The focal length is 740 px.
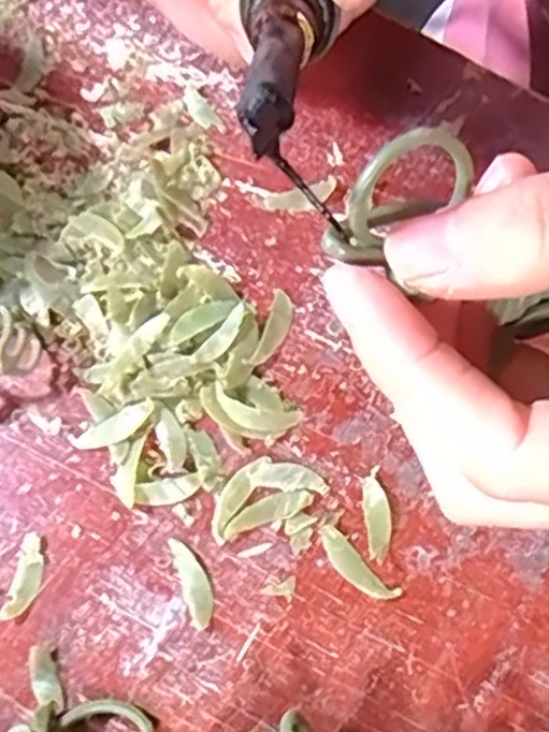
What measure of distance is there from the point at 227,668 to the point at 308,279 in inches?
3.92

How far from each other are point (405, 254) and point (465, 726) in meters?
0.104

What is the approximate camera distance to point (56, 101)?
0.766 feet

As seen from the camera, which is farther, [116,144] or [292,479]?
[116,144]

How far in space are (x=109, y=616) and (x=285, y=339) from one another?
0.079 m

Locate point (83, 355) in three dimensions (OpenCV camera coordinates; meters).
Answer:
(-0.048, -0.002, 0.201)

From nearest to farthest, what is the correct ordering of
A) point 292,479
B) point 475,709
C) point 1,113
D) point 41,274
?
point 475,709, point 292,479, point 41,274, point 1,113

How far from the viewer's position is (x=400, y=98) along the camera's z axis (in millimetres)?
219

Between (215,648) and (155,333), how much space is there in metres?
0.079

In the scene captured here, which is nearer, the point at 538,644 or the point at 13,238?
the point at 538,644

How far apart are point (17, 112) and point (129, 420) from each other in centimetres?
10.5

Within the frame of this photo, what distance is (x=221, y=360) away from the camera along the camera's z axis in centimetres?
19.3

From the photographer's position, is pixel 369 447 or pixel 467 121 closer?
pixel 369 447

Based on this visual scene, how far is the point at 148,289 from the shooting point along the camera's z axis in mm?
201

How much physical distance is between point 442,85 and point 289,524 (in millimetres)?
135

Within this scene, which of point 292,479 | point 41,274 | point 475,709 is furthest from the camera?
point 41,274

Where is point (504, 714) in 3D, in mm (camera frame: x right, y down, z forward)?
(51, 77, 154)

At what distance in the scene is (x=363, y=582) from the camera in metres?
0.169

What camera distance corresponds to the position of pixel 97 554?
7.12 inches

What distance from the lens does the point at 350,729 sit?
15.7cm

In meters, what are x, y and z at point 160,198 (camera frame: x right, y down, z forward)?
(-0.029, -0.044, 0.209)

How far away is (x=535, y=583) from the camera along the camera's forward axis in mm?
163

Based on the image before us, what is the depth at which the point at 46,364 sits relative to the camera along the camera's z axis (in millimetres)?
201
